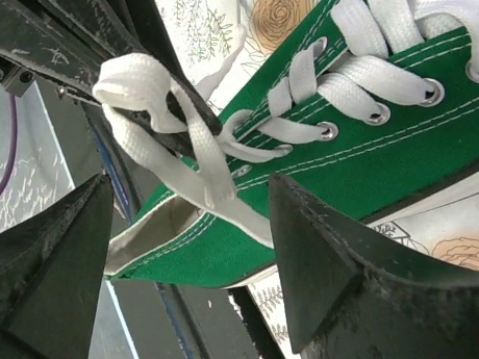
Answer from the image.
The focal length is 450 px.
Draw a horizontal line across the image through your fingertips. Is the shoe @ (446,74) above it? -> yep
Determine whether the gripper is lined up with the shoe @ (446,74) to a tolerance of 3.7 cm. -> nope
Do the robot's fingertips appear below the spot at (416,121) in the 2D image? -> yep
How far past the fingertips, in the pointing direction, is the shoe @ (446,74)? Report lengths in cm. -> 1.6
